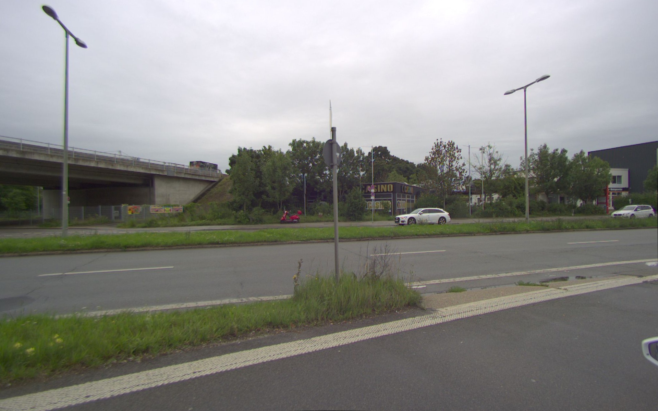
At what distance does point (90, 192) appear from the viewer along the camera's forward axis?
53646mm

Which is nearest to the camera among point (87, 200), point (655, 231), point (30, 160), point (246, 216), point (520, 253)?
point (520, 253)

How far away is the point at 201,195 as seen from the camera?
172ft

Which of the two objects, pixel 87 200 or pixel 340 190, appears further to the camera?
pixel 87 200

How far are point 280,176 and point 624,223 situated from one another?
2601cm

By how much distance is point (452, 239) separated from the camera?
553 inches

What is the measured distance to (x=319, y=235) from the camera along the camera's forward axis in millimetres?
14587

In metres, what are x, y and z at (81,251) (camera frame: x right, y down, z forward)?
(-8.36, 1.41, 11.29)

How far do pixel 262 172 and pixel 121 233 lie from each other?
23.8 m

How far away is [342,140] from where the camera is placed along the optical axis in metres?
40.5

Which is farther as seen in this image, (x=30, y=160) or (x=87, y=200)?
(x=87, y=200)

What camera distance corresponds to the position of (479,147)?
39615 millimetres

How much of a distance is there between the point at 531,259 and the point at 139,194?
51491 mm

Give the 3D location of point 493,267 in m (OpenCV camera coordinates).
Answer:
(4.03, 1.43, 8.39)

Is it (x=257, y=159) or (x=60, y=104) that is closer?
(x=60, y=104)

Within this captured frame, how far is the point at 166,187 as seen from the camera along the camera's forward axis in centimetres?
4940

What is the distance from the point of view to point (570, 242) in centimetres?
1300

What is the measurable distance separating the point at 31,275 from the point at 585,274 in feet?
40.8

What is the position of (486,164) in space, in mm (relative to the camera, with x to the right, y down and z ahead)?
(18776, -5019, 40950)

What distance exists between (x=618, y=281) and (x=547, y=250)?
4.72 m

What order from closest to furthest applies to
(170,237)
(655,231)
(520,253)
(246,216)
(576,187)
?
(520,253), (170,237), (655,231), (246,216), (576,187)

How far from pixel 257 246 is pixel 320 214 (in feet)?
71.8

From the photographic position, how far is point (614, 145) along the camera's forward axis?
69090 mm
